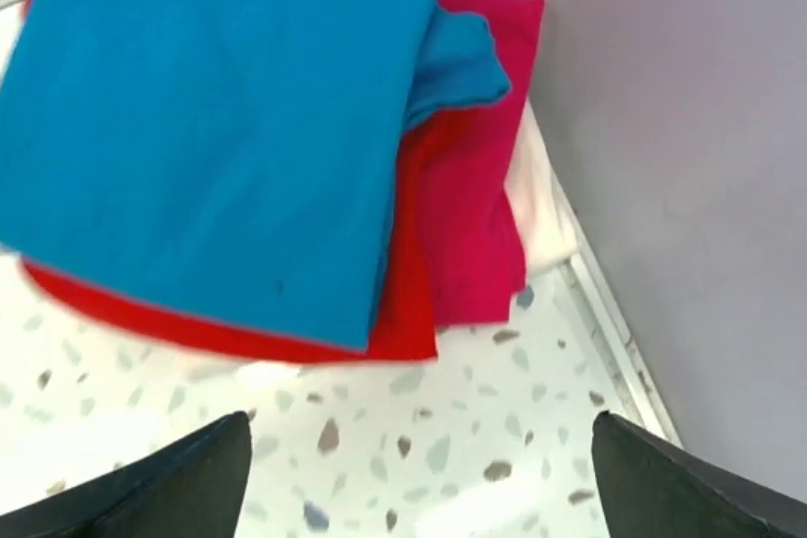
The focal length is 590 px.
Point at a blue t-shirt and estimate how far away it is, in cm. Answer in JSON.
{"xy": [220, 155], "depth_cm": 27.3}
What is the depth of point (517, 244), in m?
0.355
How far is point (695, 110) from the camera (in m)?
0.250
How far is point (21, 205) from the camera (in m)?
0.269
